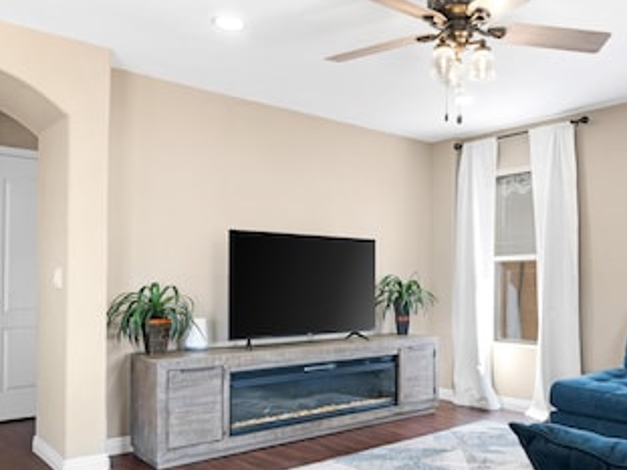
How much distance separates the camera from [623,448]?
1.13m

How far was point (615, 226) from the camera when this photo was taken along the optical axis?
15.0 feet

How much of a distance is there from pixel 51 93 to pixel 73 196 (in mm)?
584

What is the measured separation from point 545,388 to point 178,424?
9.54ft

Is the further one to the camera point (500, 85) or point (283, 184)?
point (283, 184)

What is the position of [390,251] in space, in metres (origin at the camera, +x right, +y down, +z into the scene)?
(0.76, 0.16, 5.91)

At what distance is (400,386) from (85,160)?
2.88m

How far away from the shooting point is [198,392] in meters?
4.13

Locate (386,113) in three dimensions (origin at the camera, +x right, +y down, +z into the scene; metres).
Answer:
(0.64, -1.01, 5.26)

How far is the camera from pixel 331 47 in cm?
383

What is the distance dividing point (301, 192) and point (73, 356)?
2.23 m

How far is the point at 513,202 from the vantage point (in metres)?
5.60

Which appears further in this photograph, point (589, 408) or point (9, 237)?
point (9, 237)

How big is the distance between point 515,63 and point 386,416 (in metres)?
2.91

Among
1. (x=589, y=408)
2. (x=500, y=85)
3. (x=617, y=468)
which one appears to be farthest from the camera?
(x=500, y=85)

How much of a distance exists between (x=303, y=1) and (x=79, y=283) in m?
2.08

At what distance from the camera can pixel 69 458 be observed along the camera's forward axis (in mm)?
3846

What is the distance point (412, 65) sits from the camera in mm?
4026

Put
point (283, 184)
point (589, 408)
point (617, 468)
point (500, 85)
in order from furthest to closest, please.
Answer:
point (283, 184) → point (500, 85) → point (589, 408) → point (617, 468)

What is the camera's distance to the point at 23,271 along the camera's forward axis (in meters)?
5.57

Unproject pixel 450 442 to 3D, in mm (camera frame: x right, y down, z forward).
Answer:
(979, 1476, 4233)

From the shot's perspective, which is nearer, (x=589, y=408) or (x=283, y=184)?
(x=589, y=408)

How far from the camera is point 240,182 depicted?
5.05m
